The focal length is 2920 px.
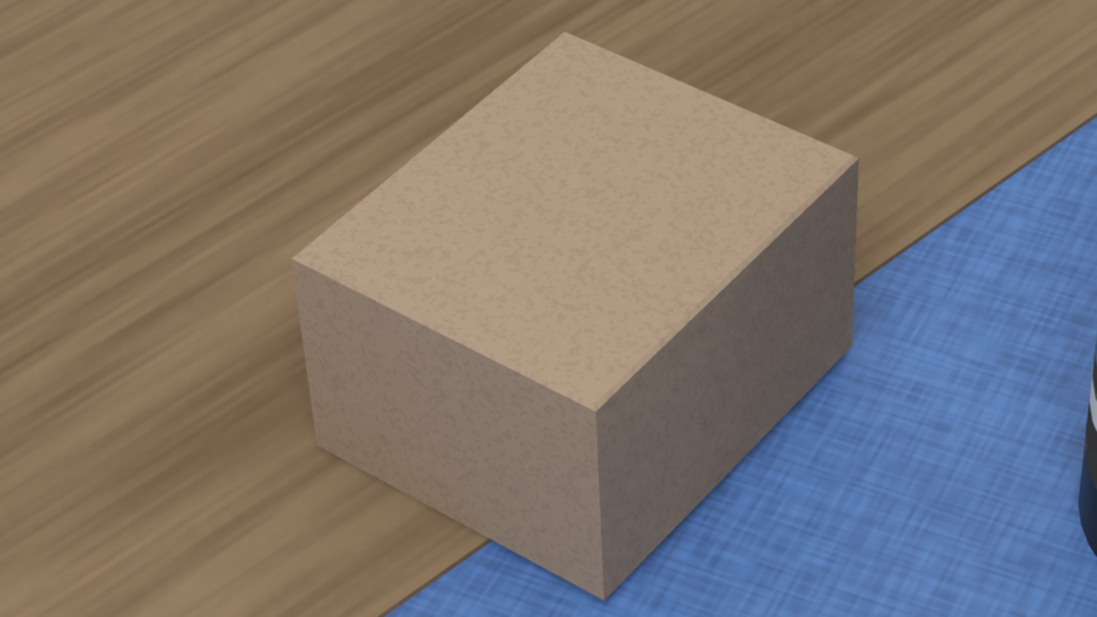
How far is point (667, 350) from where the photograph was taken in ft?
1.619

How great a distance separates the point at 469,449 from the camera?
512 millimetres

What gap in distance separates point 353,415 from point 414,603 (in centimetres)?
3.7

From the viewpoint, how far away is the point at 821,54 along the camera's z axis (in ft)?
2.053

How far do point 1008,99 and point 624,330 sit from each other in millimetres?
152

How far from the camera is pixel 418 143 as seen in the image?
60.9 cm

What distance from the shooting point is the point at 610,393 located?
0.483 metres

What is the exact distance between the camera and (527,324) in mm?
496

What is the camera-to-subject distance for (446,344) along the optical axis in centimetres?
49.7

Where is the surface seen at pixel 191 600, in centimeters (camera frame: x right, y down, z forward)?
(-6.3, 5.2, 51.8)

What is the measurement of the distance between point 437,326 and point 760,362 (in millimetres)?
65

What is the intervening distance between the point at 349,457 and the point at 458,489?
0.091 feet

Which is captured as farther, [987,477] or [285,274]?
[285,274]

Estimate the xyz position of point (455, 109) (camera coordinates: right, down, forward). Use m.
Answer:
(-0.020, -0.042, 0.617)

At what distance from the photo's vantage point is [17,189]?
1.982 ft

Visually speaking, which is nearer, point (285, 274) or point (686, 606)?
point (686, 606)

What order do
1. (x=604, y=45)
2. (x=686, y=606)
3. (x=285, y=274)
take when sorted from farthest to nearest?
1. (x=604, y=45)
2. (x=285, y=274)
3. (x=686, y=606)

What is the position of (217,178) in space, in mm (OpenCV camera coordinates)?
(-68, -27, 604)

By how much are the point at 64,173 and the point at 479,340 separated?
148 mm

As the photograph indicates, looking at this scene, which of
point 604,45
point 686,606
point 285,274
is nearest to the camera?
point 686,606

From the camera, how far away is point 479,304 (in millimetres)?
500

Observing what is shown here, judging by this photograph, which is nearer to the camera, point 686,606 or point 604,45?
point 686,606

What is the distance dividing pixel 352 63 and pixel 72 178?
67 millimetres
